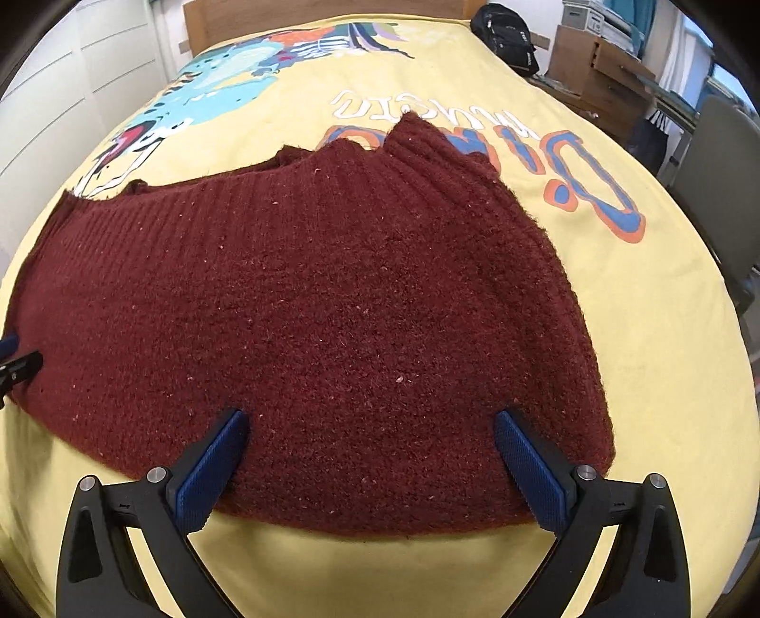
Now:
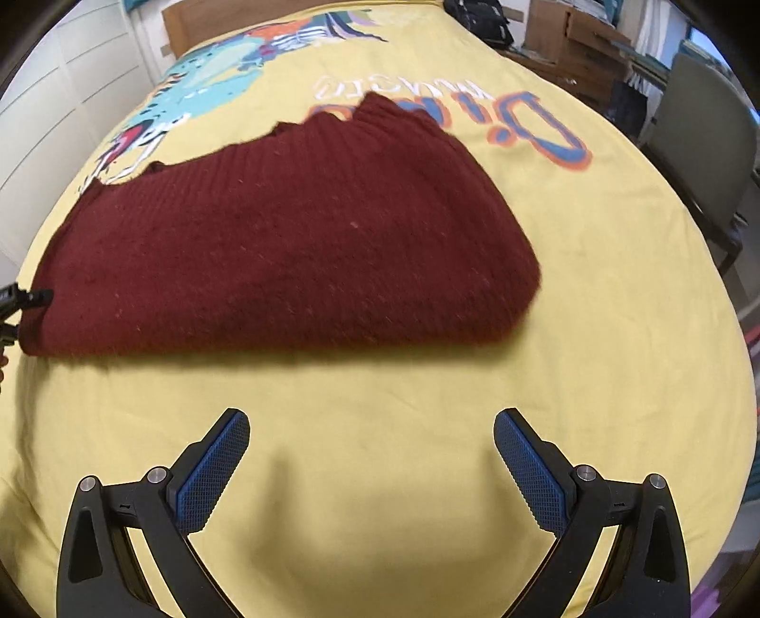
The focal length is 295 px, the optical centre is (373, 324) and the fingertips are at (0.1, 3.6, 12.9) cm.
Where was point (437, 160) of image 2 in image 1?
[500, 237]
